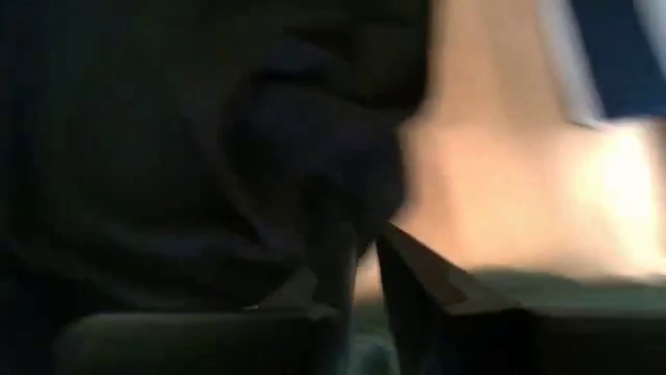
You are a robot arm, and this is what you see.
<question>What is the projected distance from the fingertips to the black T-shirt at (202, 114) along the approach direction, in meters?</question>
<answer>0.098 meters or so.</answer>
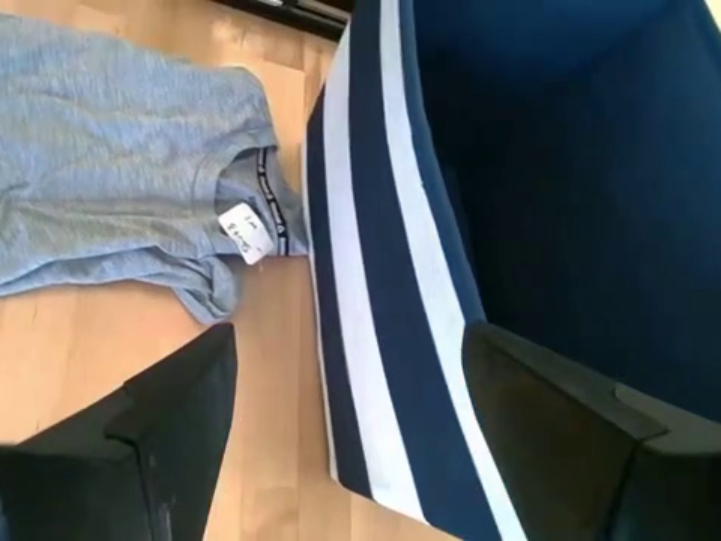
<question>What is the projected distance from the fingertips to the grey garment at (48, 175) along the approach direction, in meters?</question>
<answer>0.296 meters or so.</answer>
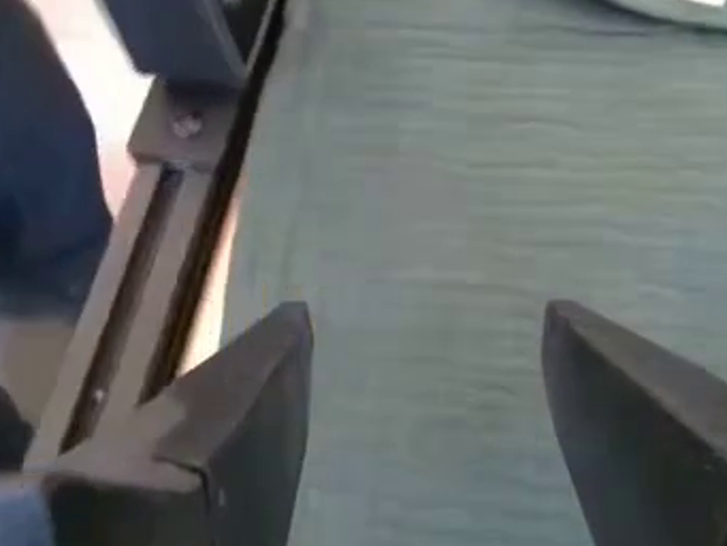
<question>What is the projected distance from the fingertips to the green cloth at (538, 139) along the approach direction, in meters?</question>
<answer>0.081 meters or so.</answer>
